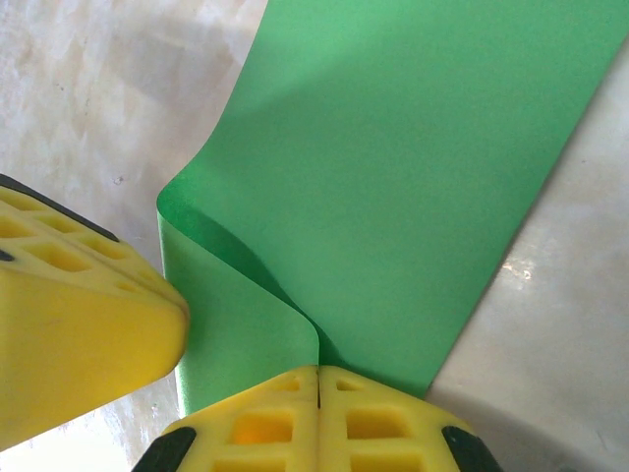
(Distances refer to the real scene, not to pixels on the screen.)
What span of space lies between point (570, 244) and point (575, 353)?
0.020m

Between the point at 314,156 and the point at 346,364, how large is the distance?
0.180 ft

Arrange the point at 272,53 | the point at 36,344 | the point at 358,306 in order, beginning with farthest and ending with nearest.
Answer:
the point at 272,53, the point at 358,306, the point at 36,344

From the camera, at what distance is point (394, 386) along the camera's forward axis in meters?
0.087

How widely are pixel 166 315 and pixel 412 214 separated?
59 mm

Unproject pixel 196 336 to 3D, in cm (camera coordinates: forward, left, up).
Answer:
(11.0, 3.4, -2.8)

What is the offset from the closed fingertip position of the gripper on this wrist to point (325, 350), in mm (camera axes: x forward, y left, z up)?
(5, -2, 7)

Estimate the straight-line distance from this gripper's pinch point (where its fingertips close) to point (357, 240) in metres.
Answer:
0.037

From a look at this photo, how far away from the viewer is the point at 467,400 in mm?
78

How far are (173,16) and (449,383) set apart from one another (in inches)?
6.53

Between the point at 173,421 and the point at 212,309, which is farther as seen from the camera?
the point at 173,421

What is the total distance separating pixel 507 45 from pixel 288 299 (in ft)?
0.259

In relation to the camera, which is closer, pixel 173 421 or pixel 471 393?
pixel 471 393

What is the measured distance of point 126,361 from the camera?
78mm

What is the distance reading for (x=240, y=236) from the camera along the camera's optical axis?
12.0 cm

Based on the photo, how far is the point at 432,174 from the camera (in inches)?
3.41

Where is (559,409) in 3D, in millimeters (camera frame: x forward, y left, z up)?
(69, -44, -30)

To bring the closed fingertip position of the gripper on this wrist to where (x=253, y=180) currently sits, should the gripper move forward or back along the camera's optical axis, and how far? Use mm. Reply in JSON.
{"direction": "forward", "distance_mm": 26}

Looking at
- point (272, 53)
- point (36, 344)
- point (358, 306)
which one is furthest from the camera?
point (272, 53)

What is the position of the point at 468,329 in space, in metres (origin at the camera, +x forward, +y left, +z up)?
(0.079, -0.031, -0.018)

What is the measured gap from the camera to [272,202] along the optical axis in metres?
0.113

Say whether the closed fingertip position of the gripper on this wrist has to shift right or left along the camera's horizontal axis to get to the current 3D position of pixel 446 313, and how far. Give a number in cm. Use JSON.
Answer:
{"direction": "right", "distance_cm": 2.7}

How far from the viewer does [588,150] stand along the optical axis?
0.230 ft

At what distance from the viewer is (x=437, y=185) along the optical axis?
0.281 feet

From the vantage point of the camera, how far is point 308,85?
0.362 ft

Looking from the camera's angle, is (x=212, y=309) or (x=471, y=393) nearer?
(x=471, y=393)
